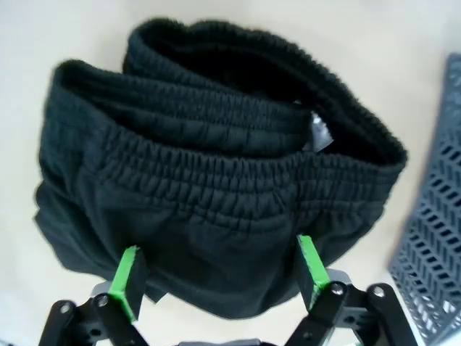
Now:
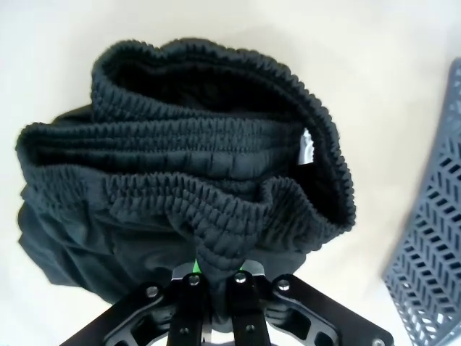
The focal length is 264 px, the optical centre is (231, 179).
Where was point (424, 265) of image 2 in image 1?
[429, 252]
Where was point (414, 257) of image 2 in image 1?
[420, 245]
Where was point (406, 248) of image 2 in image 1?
[411, 237]
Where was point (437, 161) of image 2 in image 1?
[438, 150]
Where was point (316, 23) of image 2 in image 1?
[322, 19]
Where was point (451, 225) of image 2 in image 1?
[454, 210]
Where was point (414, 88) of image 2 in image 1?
[413, 80]
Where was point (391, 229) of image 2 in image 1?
[395, 218]
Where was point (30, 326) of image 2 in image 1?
[36, 317]
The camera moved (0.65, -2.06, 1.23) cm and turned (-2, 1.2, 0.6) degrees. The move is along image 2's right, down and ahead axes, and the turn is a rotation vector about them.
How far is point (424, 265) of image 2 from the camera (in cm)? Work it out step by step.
Same point in image 1: (429, 252)
Lens distortion: too large to triangulate
Estimated depth ≈ 20.6 cm
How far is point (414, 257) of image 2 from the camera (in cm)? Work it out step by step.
Same point in image 1: (420, 245)
Lens distortion: too large to triangulate
Estimated depth ≈ 22.2 cm
